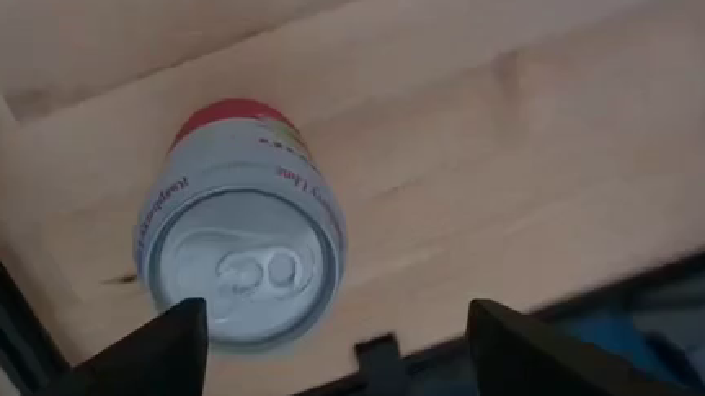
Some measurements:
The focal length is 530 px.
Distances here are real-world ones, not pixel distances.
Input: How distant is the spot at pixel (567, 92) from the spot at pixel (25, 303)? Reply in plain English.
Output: Straight line: 0.292 meters.
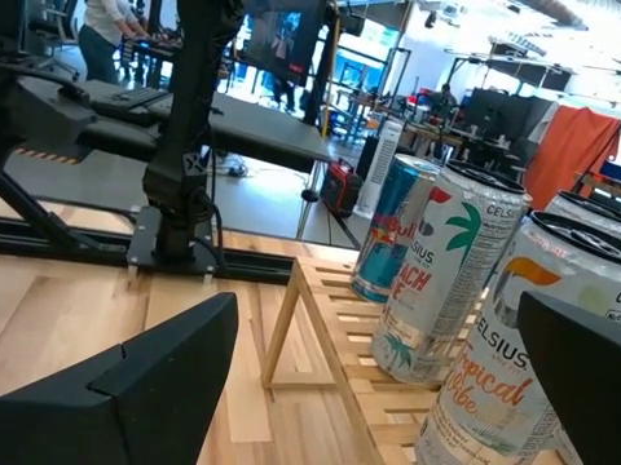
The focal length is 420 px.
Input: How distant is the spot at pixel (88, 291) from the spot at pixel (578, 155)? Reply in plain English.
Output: Straight line: 4.689 meters.
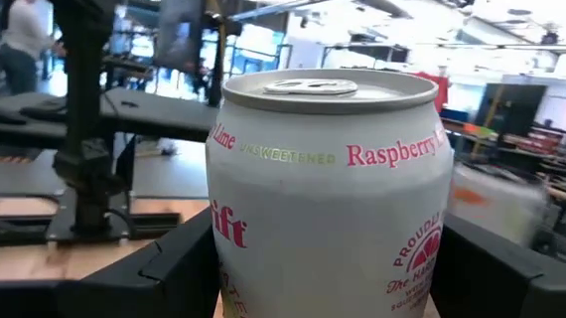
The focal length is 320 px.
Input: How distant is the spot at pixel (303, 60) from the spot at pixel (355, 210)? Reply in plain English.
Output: Straight line: 5.653 meters.
